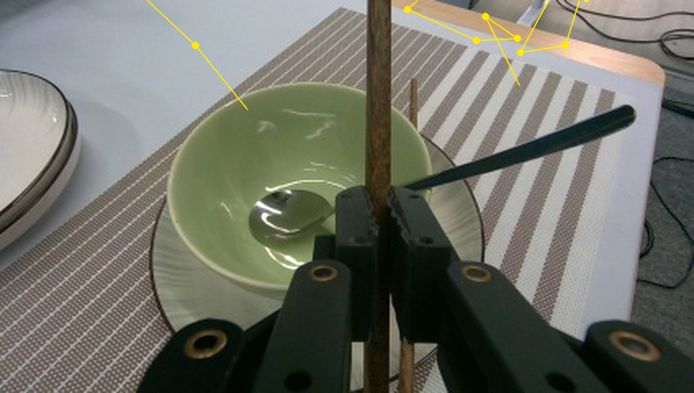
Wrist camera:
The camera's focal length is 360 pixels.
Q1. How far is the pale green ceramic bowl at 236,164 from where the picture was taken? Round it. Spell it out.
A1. Twenty-one centimetres.

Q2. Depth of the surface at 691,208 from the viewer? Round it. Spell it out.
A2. One hundred one centimetres.

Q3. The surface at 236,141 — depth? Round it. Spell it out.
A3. Twenty centimetres.

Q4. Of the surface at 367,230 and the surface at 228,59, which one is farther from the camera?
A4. The surface at 228,59.

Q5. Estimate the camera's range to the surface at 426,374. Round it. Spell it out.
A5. Eighteen centimetres.

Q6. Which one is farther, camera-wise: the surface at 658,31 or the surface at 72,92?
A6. The surface at 658,31.

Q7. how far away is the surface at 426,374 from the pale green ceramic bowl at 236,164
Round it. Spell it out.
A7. Fifteen centimetres.

